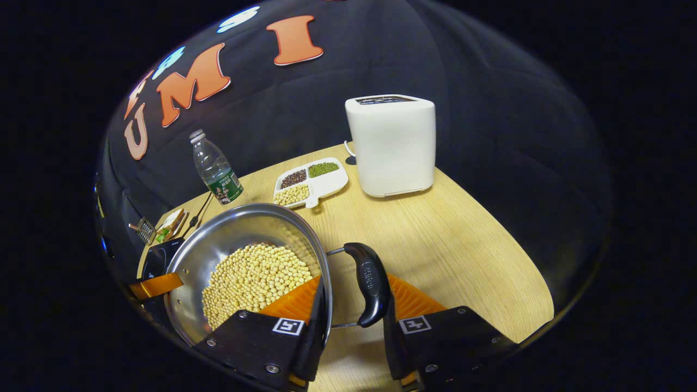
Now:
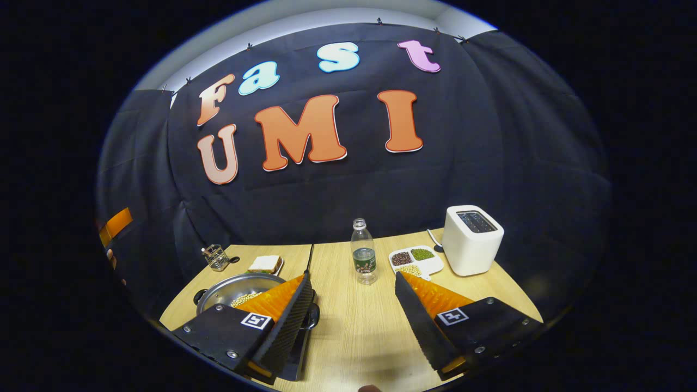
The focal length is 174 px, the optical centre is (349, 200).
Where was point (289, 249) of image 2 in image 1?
[199, 199]
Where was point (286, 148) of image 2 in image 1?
[177, 100]
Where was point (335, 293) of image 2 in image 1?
hidden
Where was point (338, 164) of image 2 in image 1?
[224, 94]
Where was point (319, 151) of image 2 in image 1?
[204, 88]
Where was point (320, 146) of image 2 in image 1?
[204, 84]
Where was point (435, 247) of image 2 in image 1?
[348, 159]
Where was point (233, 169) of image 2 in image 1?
[145, 140]
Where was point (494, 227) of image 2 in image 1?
[421, 100]
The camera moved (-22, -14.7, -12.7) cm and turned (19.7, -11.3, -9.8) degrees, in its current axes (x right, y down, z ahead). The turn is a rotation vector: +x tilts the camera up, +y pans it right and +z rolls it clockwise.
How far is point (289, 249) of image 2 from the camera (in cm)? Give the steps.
In image 1: (199, 199)
Lens distortion: too large to triangulate
Depth by eye ≈ 66.5 cm
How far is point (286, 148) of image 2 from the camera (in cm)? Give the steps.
In image 1: (177, 100)
Lens distortion: too large to triangulate
Depth by eye ≈ 59.6 cm
